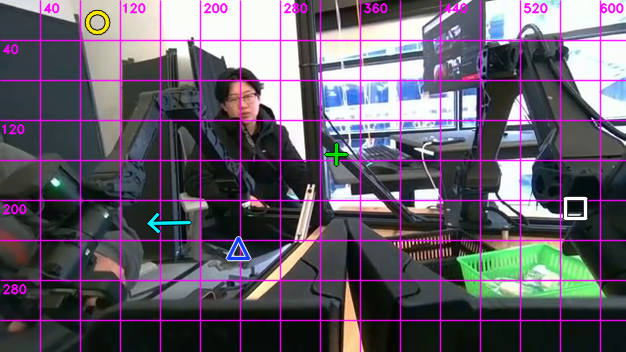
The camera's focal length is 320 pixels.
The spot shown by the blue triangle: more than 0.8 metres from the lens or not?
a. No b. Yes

b

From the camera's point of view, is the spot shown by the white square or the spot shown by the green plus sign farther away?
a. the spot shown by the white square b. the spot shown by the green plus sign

b

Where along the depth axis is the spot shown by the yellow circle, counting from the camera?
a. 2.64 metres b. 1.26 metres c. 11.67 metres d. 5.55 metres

a

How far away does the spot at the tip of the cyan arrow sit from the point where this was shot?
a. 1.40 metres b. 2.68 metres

b

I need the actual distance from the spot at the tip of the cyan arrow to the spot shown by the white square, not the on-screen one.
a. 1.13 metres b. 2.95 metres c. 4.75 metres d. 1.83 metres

b

